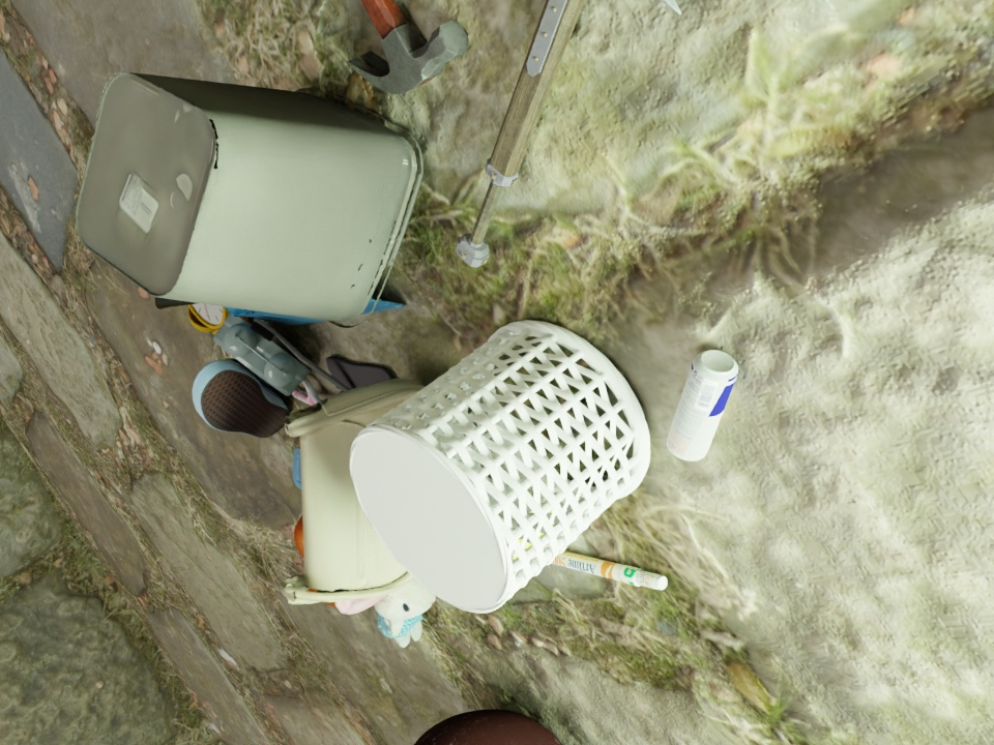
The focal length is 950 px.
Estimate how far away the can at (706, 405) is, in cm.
72.5
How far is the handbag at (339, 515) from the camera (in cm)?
101.0
